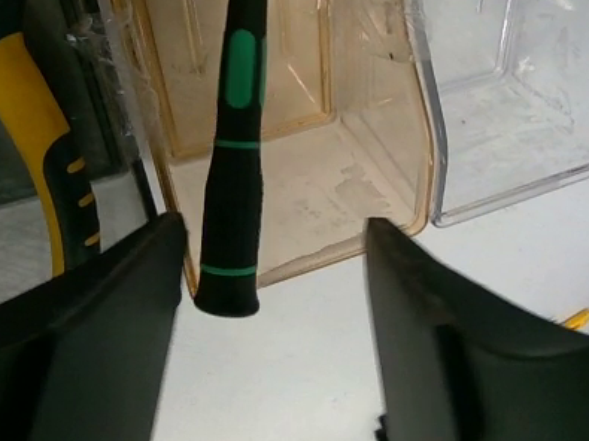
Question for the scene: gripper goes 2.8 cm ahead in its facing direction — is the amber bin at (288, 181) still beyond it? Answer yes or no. Yes.
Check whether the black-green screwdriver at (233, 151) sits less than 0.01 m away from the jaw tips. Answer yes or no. No.
